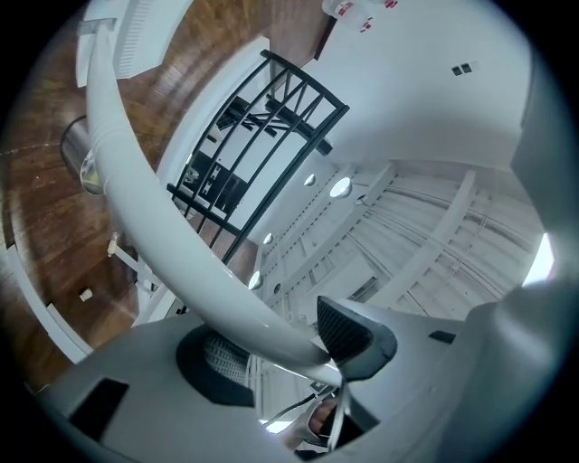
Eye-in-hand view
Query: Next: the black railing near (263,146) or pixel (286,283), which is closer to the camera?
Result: Pixel (286,283) is nearer the lens.
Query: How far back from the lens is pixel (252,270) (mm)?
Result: Approximately 5611 mm.
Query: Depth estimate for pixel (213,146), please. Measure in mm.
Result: Looks like 4851 mm.
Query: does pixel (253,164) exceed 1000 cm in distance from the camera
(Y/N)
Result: N
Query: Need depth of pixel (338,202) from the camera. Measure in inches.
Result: Its depth is about 171.9 in.
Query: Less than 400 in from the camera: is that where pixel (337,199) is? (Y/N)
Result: Y
